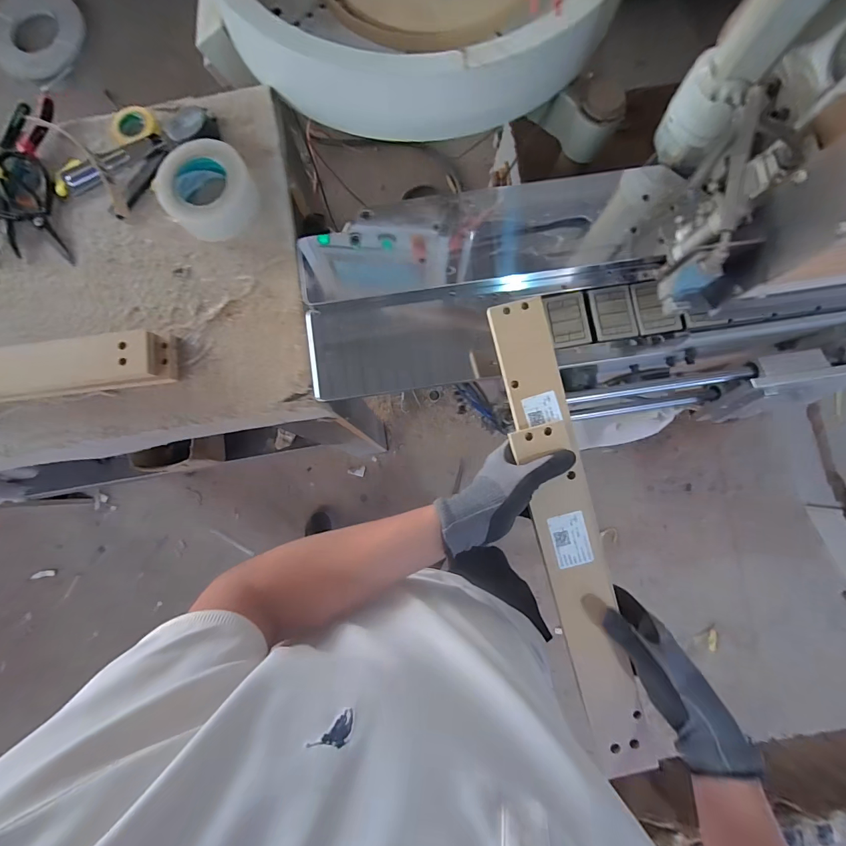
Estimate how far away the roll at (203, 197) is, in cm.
57.3
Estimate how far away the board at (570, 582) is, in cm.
45.6
